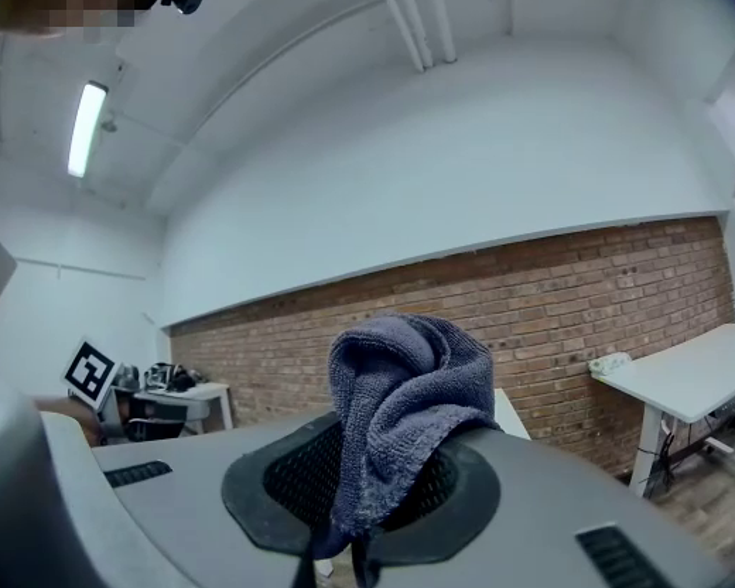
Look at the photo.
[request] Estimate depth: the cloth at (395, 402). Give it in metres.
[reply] 0.081 m
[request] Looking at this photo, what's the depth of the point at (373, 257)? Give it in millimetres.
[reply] 1053 mm
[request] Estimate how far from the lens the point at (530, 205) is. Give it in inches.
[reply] 30.5 in
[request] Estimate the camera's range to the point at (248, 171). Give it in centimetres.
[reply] 166.9 cm
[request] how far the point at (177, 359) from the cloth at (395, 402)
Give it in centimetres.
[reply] 337.2 cm
